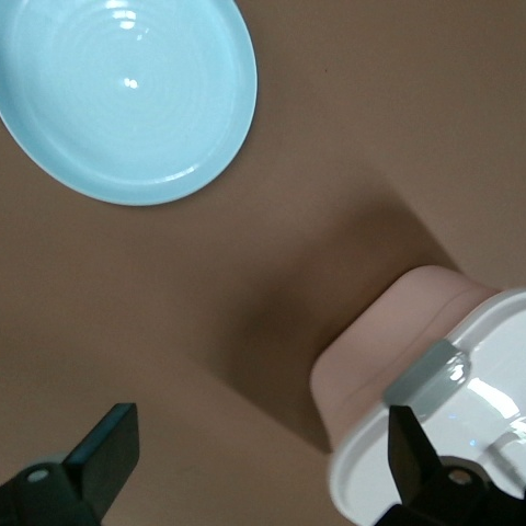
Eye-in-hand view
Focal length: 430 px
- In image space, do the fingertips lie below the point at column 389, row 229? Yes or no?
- Yes.
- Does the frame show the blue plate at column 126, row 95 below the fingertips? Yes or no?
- No.
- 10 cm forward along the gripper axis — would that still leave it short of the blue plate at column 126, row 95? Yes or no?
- yes
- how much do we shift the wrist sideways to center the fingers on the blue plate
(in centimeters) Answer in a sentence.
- For the fingers to line up with the blue plate, the hand should shift 11.3 cm left.
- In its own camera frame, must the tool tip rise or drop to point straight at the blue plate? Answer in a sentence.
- The gripper, to aim squarely at the blue plate, must move in the image up.
